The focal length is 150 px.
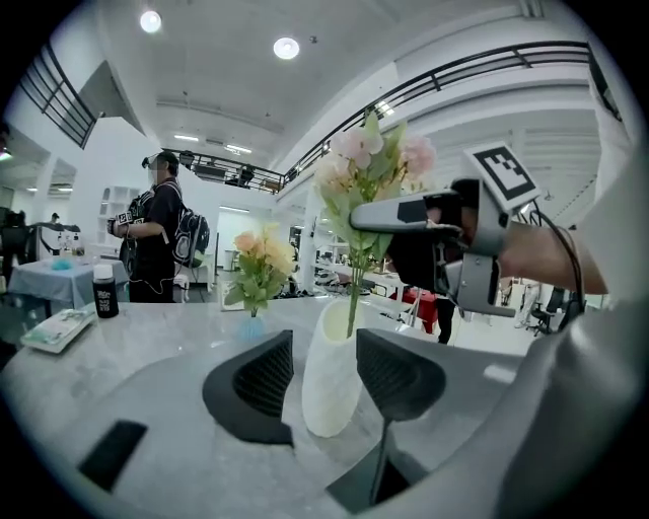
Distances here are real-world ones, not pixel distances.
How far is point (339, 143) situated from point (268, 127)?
7.613 meters

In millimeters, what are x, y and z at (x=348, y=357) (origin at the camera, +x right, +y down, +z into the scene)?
(24, 104, 137)

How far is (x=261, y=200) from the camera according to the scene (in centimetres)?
480.4

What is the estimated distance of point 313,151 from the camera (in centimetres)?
371.7

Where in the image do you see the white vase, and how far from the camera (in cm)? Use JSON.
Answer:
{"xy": [333, 386], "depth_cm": 13.6}

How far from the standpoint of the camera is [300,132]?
4577 mm

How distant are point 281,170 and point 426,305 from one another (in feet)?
25.763

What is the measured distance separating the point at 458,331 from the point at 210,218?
5601 millimetres

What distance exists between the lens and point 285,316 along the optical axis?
0.554m

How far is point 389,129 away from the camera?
157.2 cm

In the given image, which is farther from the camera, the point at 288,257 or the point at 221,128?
the point at 221,128

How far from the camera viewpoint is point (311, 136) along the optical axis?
453.8 cm

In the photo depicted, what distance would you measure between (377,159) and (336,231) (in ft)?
0.304

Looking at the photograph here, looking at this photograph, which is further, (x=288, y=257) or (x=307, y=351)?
(x=307, y=351)

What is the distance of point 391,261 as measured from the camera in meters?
0.181

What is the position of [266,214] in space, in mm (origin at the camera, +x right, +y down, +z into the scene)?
(-2291, -1591, 5703)

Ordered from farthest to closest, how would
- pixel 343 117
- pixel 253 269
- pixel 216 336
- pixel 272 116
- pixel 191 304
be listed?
pixel 272 116
pixel 343 117
pixel 191 304
pixel 216 336
pixel 253 269

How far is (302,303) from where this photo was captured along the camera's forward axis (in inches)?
28.76
